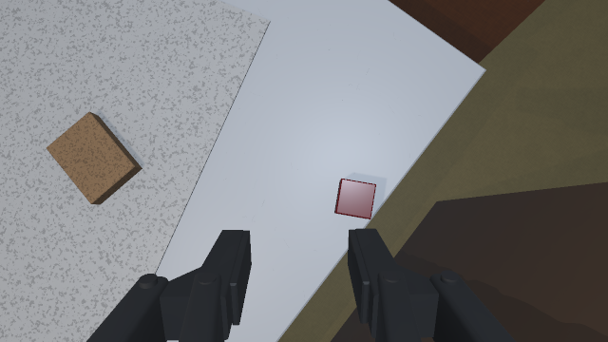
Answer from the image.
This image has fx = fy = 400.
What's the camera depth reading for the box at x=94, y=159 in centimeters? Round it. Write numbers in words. Forty-five centimetres.
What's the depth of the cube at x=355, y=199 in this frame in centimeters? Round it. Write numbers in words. Forty-two centimetres.
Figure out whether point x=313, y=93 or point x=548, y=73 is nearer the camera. Point x=313, y=93.
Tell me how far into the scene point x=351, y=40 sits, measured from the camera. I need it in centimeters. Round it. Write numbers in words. Forty-eight centimetres.
